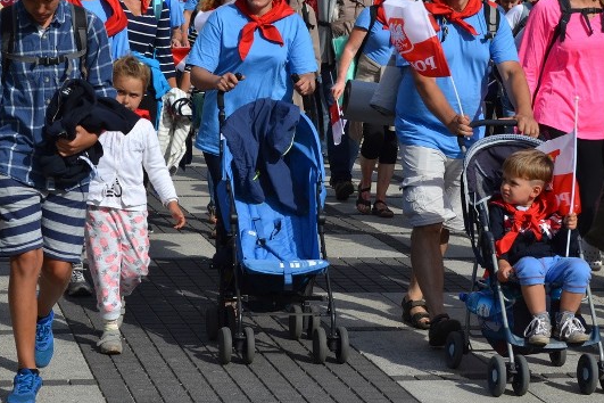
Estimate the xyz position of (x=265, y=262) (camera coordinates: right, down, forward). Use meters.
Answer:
(-0.17, 0.28, 6.88)

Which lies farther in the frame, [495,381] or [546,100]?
[546,100]

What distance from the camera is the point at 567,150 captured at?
22.1 ft

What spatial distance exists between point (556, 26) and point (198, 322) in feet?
7.74

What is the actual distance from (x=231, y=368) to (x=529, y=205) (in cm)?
154

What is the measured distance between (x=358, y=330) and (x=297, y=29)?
1.64m

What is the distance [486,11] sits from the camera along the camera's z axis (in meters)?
7.72

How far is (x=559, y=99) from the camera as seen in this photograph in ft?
24.6

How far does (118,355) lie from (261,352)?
67cm

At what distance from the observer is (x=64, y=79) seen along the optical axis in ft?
19.6

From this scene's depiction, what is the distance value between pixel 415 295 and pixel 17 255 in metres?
2.61

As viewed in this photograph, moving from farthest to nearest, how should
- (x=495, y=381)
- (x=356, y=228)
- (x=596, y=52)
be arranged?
(x=356, y=228), (x=596, y=52), (x=495, y=381)

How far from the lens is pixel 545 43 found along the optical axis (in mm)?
7514

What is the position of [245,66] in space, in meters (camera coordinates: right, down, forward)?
(-0.30, -0.71, 7.82)

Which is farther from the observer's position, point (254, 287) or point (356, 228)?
point (356, 228)

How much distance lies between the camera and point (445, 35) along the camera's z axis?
7.31 meters

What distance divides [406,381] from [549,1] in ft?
7.04

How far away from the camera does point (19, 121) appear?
590 centimetres

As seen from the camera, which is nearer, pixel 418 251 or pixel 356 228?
pixel 418 251

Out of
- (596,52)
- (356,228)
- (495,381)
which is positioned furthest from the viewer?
(356,228)

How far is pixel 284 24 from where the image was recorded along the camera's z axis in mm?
7916

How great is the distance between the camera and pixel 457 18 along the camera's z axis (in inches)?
288

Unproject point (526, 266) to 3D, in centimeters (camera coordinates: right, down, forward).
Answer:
(98, 29, 651)
